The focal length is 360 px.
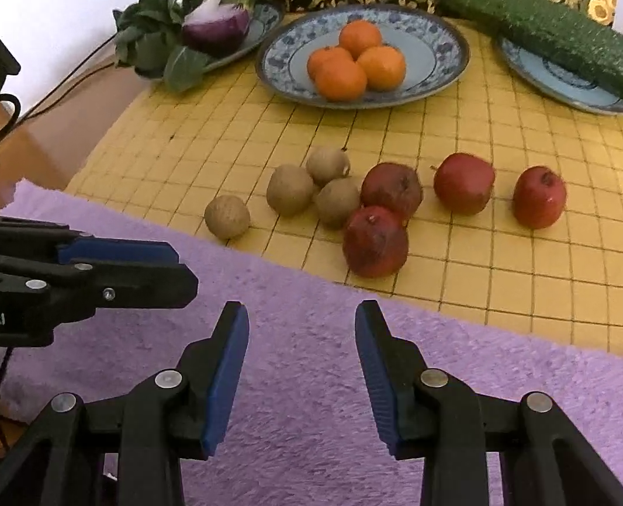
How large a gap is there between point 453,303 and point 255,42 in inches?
10.81

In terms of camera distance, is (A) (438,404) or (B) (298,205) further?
(B) (298,205)

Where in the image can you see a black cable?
(69, 87)

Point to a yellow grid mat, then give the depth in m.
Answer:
(508, 247), 0.168 m

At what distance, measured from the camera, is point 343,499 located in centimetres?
11.9

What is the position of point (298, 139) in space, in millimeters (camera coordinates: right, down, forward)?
(-9, -76, 233)

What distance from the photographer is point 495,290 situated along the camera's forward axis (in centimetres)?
15.9

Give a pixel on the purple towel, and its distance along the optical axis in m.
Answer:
(303, 411), 0.141 m

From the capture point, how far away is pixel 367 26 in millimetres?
237

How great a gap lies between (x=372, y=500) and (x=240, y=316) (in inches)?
3.62

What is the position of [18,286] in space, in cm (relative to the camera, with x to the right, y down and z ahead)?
(-8.5, 1.2, 7.9)

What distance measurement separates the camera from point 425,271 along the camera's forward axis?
0.171 meters

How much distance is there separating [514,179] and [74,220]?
11.98 inches

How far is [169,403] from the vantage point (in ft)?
0.234

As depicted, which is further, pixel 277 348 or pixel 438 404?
pixel 277 348

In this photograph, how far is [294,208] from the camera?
0.620 ft

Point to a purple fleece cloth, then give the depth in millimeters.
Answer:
(314, 353), 153 millimeters

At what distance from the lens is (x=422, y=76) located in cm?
23.8

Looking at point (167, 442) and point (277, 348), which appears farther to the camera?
point (277, 348)

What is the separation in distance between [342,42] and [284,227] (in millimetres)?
162

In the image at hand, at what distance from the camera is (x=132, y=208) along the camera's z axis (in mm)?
229
